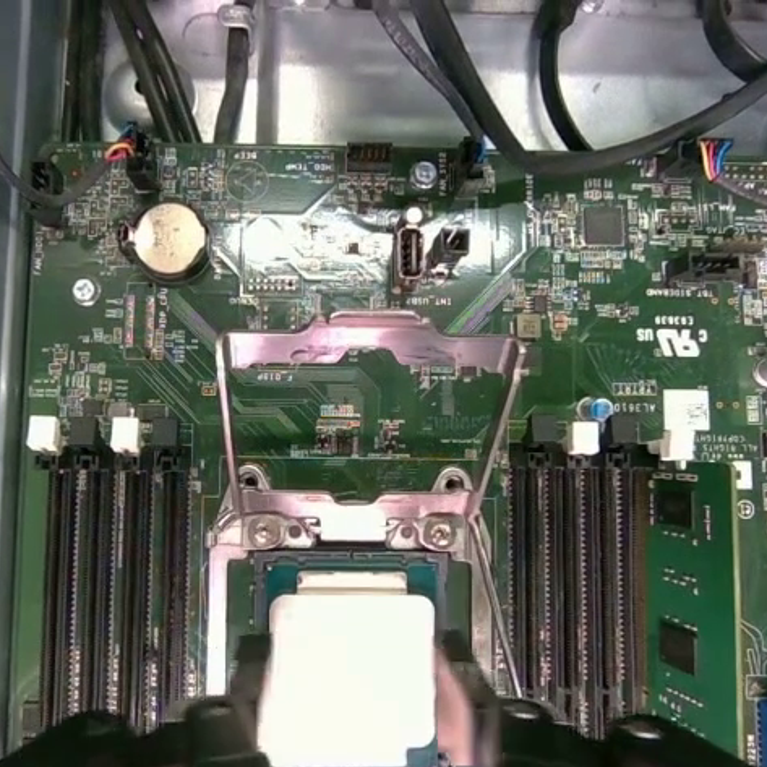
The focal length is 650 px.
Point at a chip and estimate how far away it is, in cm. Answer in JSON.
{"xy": [604, 219], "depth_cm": 18.4}
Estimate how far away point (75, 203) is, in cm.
18.2
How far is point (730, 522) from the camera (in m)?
0.14
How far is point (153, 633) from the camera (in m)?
0.17
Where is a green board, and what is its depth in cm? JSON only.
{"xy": [560, 271], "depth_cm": 18.2}
